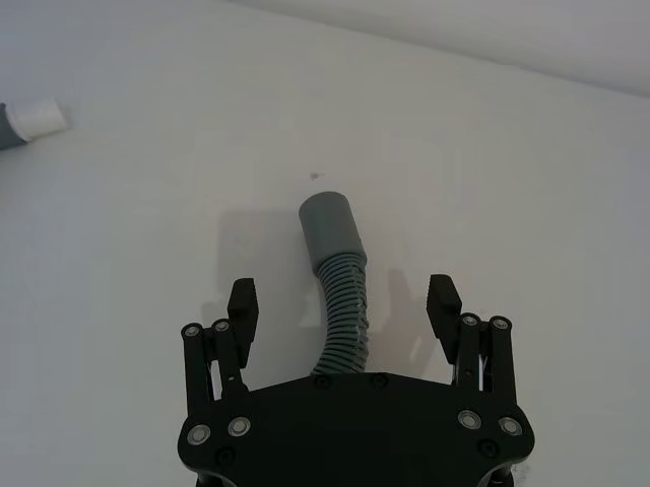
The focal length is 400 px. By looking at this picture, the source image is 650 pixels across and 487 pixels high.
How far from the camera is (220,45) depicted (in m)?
0.28

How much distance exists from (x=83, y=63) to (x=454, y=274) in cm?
27.7

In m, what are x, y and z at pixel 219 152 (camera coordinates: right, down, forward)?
(-0.063, -0.054, 0.236)

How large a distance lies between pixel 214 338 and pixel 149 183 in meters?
0.12

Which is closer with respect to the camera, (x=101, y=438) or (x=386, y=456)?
(x=386, y=456)

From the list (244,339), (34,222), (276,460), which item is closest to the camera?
(276,460)

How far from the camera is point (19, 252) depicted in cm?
20.1

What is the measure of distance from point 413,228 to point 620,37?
0.741 feet

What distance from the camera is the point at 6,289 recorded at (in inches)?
7.53

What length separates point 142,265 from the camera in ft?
0.66

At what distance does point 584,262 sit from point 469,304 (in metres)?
0.07

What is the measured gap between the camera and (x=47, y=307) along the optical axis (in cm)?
18.8

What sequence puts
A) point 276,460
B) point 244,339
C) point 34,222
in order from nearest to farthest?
point 276,460
point 244,339
point 34,222

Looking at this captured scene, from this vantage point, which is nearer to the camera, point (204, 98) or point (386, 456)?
point (386, 456)

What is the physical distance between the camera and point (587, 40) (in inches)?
11.49

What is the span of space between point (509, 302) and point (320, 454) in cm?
14.0

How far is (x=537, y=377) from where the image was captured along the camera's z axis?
18.0cm

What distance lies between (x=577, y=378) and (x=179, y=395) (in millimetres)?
178

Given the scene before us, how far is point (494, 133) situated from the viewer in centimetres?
25.3

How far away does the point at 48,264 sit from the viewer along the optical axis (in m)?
0.20

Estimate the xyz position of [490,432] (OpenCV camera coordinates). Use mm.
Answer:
(41, 48, 100)

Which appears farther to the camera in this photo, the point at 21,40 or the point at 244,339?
the point at 21,40

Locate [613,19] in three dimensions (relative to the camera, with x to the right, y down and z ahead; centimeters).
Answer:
(20.1, -15.7, 27.8)
